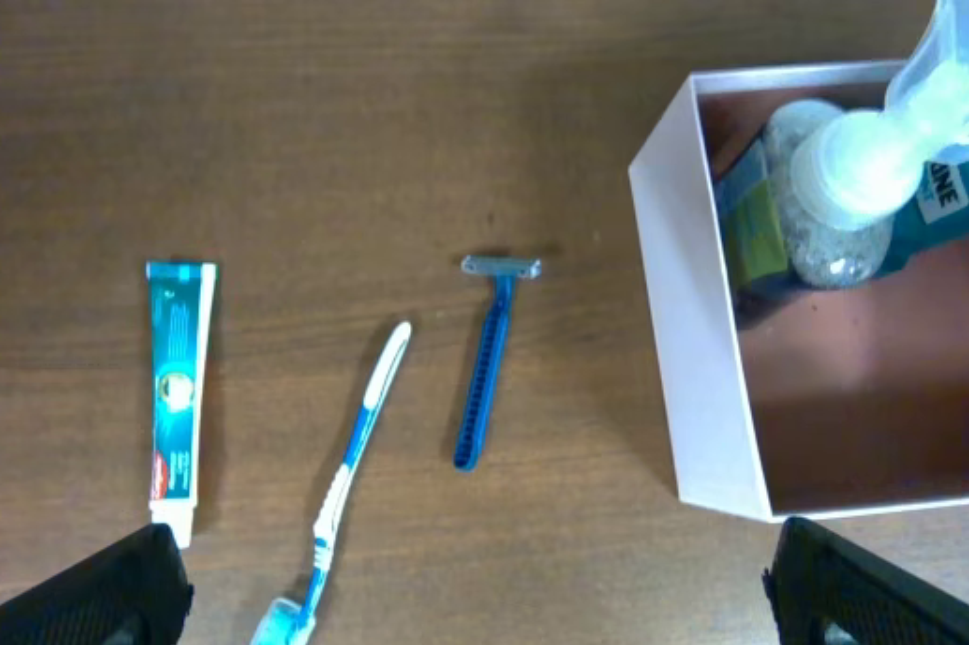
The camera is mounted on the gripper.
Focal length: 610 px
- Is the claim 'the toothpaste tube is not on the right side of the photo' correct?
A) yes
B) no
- A)
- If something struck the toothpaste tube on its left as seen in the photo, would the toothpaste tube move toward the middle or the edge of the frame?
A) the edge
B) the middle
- B)
